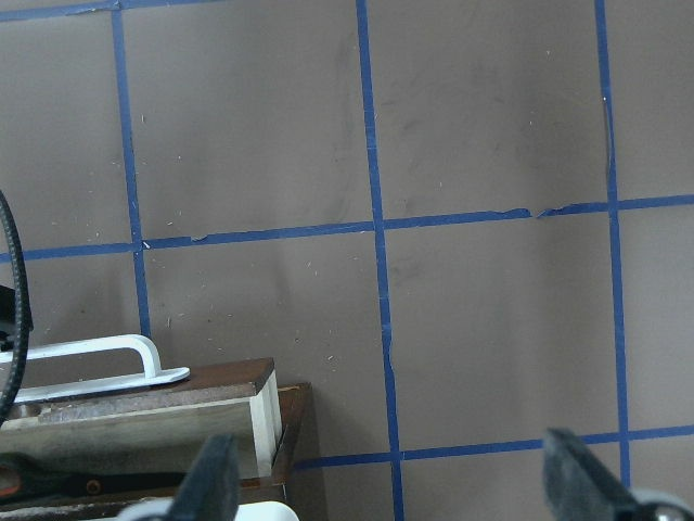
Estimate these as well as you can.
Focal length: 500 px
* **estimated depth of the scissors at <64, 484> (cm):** 34.7
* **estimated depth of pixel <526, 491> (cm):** 52.6
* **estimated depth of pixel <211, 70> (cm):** 50.0
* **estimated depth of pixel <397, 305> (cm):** 51.4
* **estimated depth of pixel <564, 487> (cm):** 13.1
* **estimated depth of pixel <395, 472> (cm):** 52.4
